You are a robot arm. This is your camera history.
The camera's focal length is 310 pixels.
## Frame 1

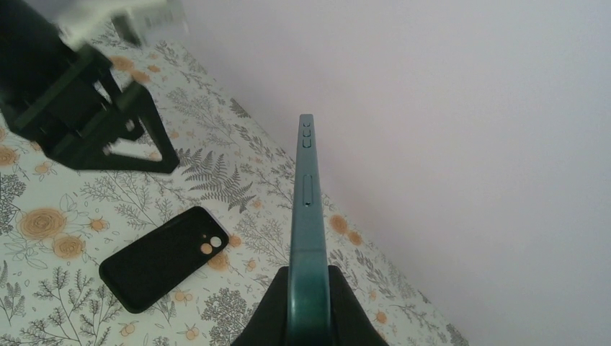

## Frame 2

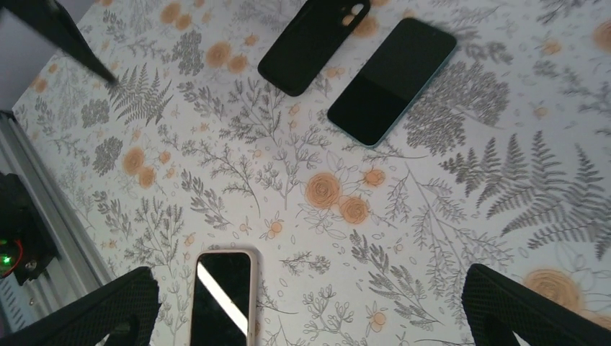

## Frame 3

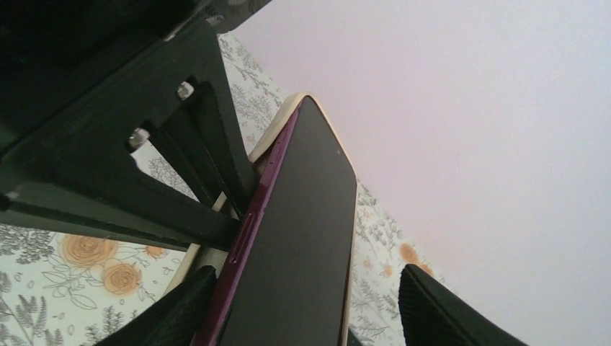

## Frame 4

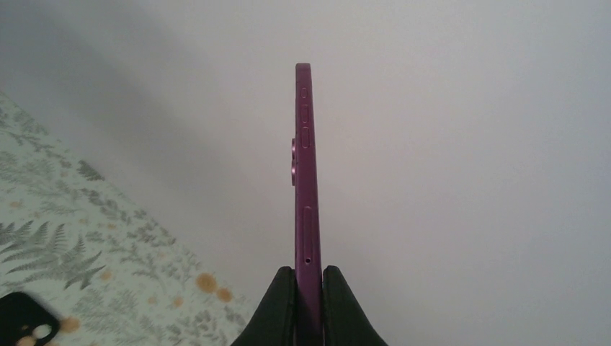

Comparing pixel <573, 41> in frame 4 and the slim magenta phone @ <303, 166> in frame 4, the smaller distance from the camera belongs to the slim magenta phone @ <303, 166> in frame 4.
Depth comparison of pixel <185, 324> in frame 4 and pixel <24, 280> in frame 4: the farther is pixel <185, 324> in frame 4.
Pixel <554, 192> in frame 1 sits forty centimetres from the camera.
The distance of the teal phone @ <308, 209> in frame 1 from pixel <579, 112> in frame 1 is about forty-one centimetres.
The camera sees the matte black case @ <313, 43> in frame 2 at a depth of thirty-eight centimetres.
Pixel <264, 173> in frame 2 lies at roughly thirty-seven centimetres from the camera.
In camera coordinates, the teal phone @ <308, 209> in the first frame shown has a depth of ten centimetres.
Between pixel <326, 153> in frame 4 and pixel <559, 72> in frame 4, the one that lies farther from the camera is pixel <326, 153> in frame 4.
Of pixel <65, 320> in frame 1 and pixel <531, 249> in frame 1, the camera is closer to pixel <65, 320> in frame 1.
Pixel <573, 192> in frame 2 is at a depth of twenty-six centimetres.
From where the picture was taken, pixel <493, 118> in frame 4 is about thirty-eight centimetres away.
